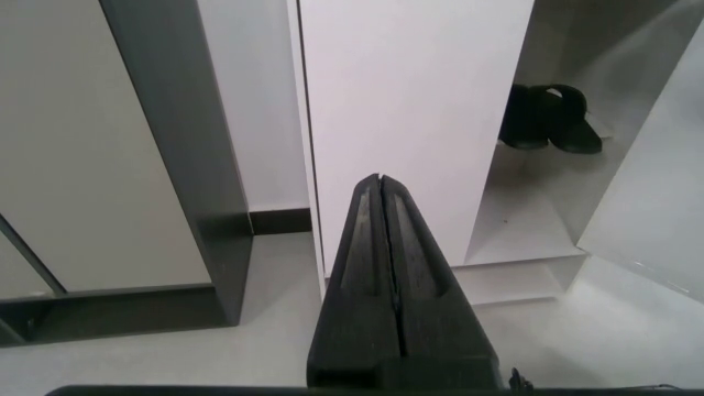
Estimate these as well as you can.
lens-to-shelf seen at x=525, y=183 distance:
794 millimeters.
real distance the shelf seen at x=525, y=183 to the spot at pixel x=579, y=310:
280 millimeters.
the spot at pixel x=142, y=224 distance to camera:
504 millimeters.
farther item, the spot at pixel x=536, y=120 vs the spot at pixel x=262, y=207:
The spot at pixel x=262, y=207.
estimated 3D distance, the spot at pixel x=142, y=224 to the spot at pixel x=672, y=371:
916 millimeters.
